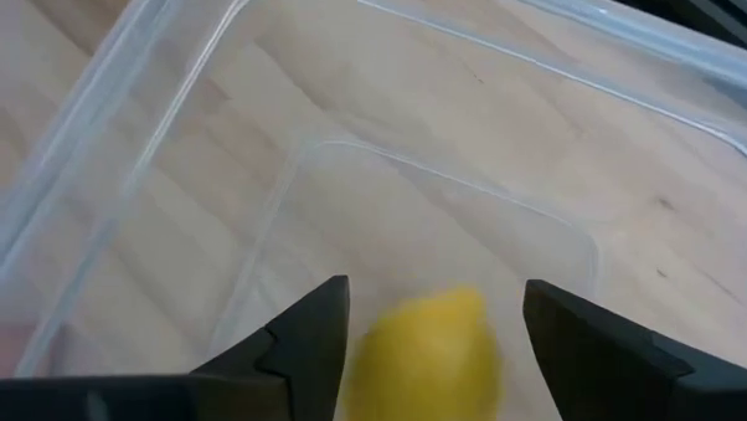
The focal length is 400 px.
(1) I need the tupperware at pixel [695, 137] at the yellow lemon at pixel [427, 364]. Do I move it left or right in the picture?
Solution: left
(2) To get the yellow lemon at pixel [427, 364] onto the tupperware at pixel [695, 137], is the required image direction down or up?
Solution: up
